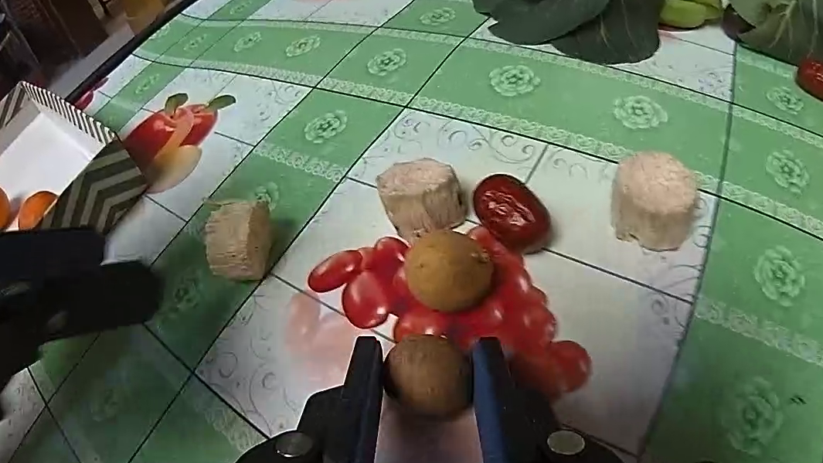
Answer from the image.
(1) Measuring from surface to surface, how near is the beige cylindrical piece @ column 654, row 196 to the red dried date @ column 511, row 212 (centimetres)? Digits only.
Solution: 2.2
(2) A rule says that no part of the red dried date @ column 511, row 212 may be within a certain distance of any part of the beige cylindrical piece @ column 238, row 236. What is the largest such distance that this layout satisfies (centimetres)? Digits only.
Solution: 7.2
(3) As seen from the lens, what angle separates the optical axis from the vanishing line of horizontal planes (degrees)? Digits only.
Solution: 51
